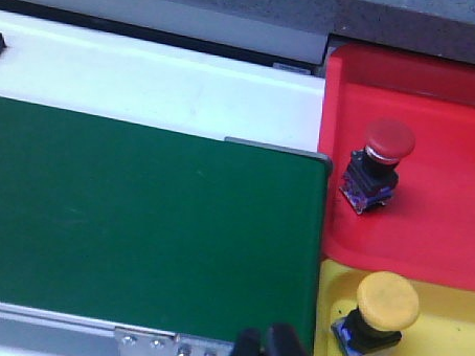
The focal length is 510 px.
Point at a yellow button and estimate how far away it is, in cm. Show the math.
Location: (387, 298)
Edge pixels: (358, 301), (417, 301)
Span in pixels = 417 - 358 = 59 px
Physical span ≈ 3.5 cm
Distance from the camera = focal length · physical span / span in pixels = 510 · 3.5 / 59 = 30.3 cm
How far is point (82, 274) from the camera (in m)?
0.295
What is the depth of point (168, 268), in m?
0.304
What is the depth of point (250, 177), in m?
0.350
